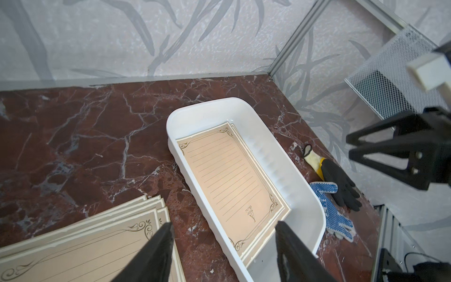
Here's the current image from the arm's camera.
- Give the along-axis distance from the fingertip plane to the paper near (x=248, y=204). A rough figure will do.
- Around 20 cm.
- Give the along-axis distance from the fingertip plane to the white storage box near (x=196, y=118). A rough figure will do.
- Around 28 cm.
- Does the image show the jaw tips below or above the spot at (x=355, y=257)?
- Above.
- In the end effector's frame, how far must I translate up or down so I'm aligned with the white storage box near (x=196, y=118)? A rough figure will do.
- 3 cm down.
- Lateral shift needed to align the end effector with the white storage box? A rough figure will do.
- 6 cm left.
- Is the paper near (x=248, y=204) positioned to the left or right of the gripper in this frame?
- Right.
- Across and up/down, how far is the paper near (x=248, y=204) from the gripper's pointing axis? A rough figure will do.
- 5 cm right; 19 cm down.
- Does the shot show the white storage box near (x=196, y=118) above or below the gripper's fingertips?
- Above.
